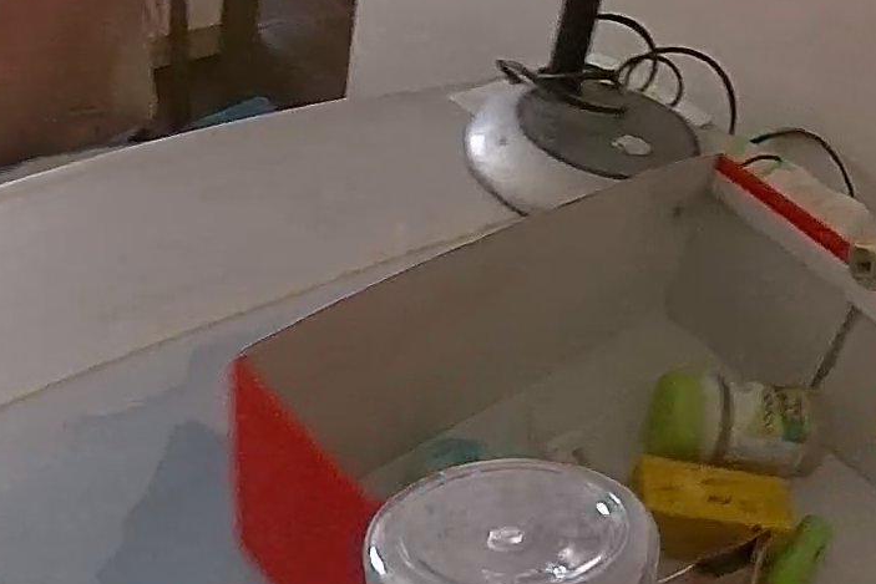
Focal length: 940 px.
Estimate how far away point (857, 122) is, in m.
0.659
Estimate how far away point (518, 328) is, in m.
0.412
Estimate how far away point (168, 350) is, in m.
0.424
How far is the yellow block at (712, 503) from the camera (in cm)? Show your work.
Real span ≈ 3.7 cm
Opposite edges: (704, 554), (718, 467)
Span in the image = √((718 - 704)² + (554 - 467)²) = 88 px
Distance from the camera = focal length × real span / span in the image = 940 × 3.7 / 88 = 39.5 cm
